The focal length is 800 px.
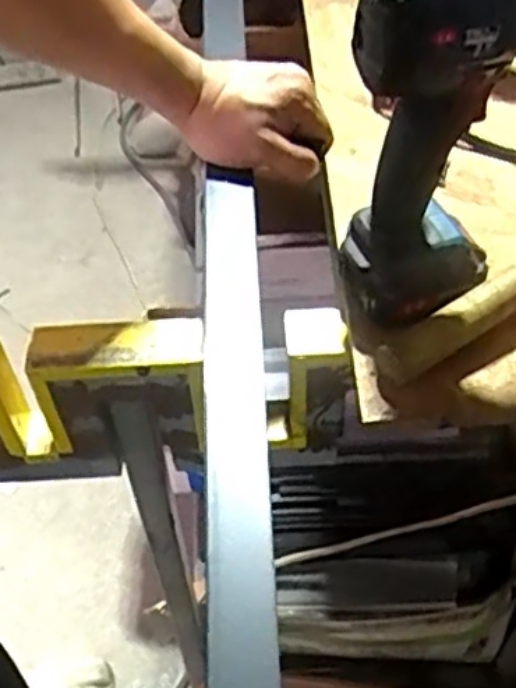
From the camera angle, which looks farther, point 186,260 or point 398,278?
point 186,260

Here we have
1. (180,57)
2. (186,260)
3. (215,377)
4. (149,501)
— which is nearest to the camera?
(215,377)

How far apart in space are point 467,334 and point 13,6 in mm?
329

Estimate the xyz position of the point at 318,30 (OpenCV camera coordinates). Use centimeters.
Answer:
(6.3, -30.9, 85.9)

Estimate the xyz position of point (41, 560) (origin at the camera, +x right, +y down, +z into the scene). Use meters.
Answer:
(-0.420, 0.422, 1.526)

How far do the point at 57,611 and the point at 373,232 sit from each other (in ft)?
3.873

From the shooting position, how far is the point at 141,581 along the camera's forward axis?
145.6 centimetres

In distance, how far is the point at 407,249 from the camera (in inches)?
20.66

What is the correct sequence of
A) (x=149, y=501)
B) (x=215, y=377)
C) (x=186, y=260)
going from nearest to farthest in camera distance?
(x=215, y=377) → (x=149, y=501) → (x=186, y=260)

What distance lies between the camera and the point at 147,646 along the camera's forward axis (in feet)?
4.502

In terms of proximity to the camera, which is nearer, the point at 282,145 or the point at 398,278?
the point at 398,278

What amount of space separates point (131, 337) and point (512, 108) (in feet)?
1.378

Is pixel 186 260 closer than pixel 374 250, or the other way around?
pixel 374 250

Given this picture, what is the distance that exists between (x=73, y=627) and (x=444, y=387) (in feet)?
3.786

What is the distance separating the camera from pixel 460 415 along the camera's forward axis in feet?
1.679

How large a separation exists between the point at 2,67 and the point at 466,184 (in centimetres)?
224.0

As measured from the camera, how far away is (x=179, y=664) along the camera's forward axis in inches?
52.47

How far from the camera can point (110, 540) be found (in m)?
1.500

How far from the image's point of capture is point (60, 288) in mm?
2027

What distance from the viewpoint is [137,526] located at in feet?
4.994

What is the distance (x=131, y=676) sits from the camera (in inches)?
52.77

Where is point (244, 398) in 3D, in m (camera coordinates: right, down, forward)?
(-0.008, 0.034, 0.476)

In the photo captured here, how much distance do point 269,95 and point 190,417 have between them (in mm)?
240
